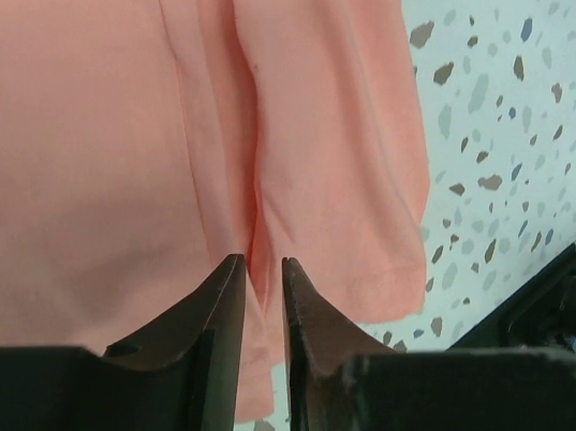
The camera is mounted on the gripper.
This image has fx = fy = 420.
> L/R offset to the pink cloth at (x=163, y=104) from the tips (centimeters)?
left: 4.0 centimeters
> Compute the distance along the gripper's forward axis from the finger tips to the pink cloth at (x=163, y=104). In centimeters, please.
~5.6 centimeters
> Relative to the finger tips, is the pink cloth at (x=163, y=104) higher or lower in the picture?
higher
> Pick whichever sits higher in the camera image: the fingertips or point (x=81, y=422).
the fingertips
